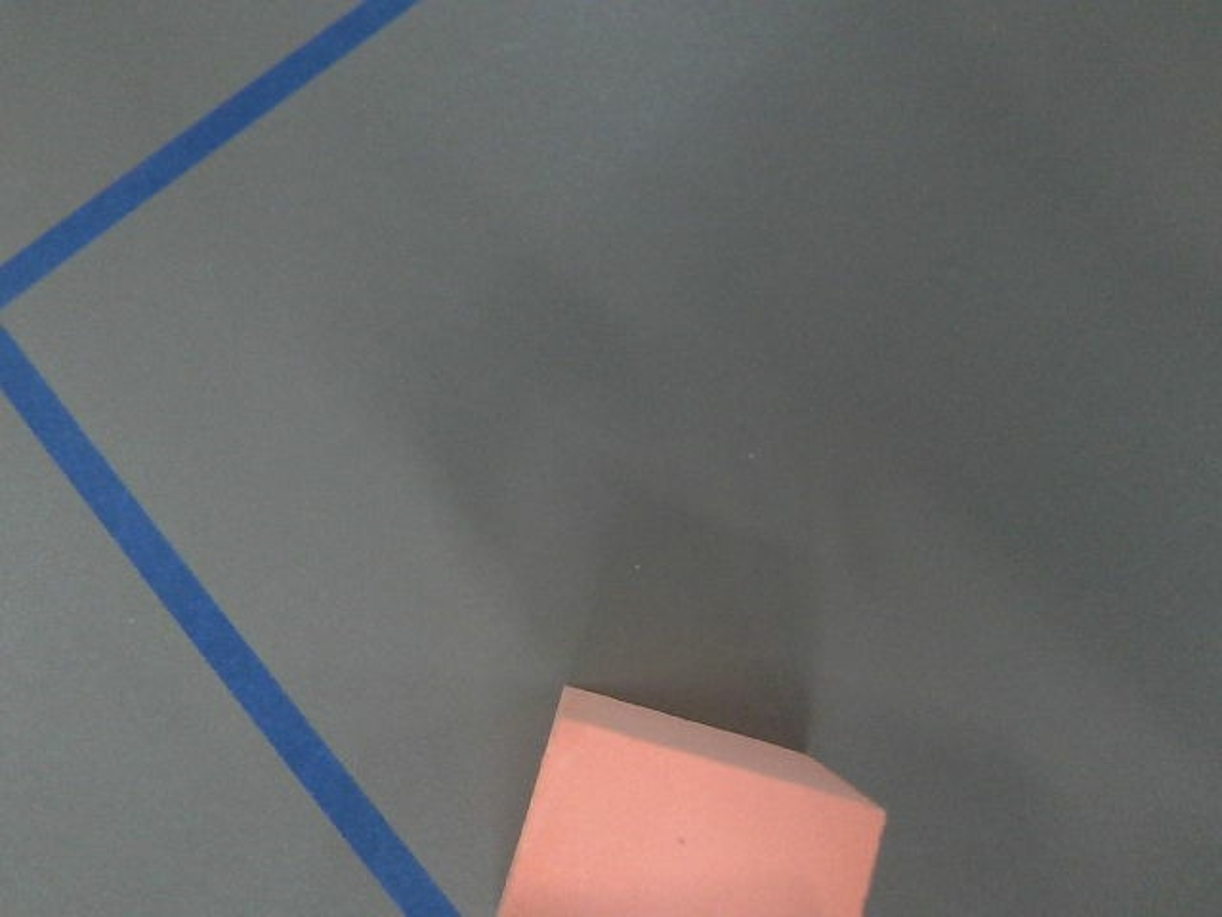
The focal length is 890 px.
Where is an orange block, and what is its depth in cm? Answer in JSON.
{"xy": [688, 810], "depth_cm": 15.9}
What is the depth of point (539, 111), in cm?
24.6
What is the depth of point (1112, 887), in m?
0.216
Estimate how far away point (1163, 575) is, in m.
0.228
